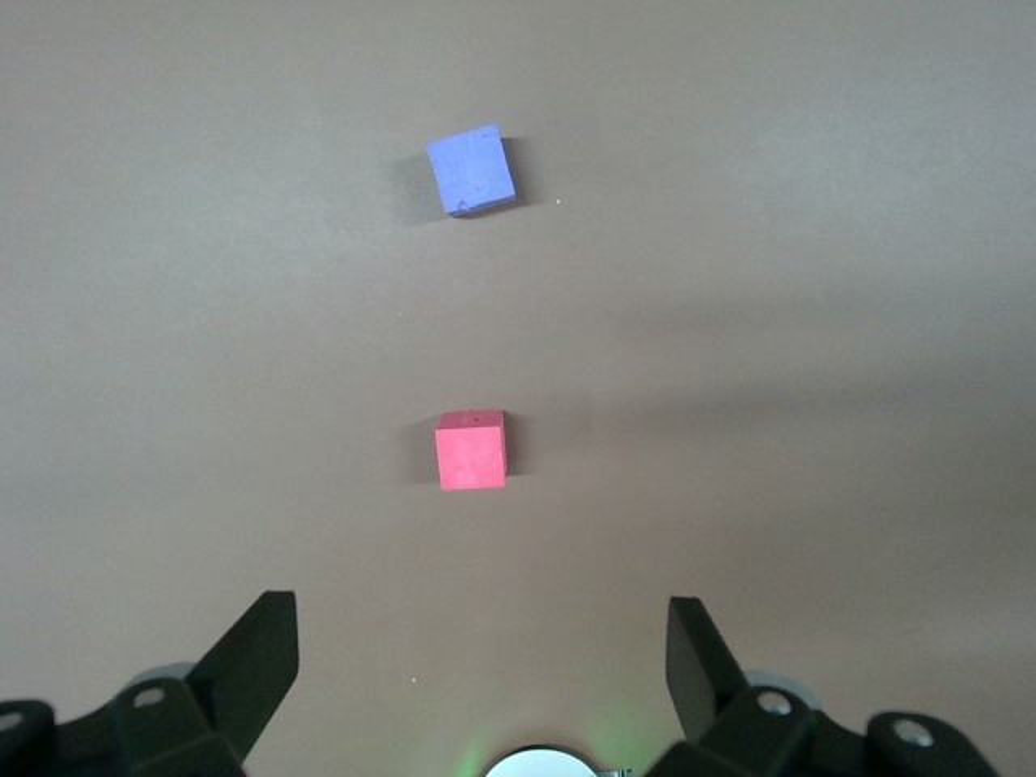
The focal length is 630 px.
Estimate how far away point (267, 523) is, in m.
0.654
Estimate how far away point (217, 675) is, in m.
0.115
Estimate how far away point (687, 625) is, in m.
0.137
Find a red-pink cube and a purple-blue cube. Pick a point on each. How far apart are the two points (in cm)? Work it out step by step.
Red-pink cube: at (471, 449), depth ≈ 57.7 cm
Purple-blue cube: at (471, 170), depth ≈ 52.5 cm
Offset across the image ≈ 23.8 cm
Depth offset = 57.7 - 52.5 = 5.2 cm
Total distance = √(offset across the image² + depth offset²) = √(23.8² + 5.2²) = 24.4 cm
